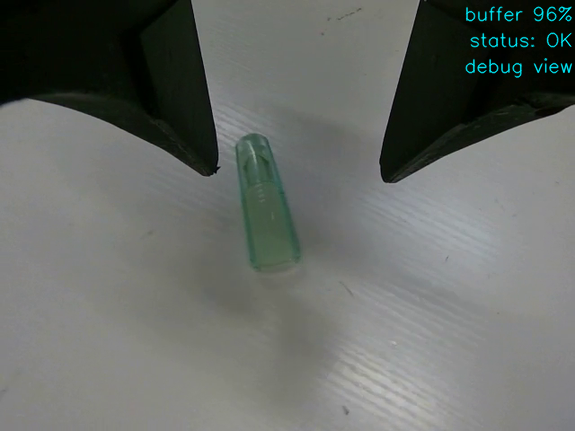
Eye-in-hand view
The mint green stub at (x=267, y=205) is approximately 2.6 cm in width.
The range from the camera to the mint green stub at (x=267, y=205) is 19.8 cm.
